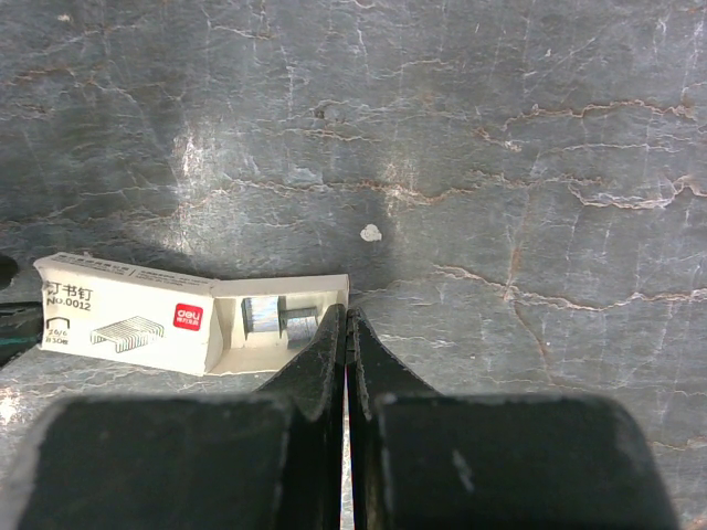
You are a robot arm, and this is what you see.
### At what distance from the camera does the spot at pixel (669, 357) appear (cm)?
17.3 cm

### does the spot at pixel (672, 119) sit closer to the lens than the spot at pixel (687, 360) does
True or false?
true

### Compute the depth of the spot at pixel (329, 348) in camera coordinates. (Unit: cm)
10.6 cm

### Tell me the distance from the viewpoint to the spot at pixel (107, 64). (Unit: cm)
13.0 cm

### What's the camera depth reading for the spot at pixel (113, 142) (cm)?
13.7 cm

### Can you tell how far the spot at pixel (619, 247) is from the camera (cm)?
15.7 cm

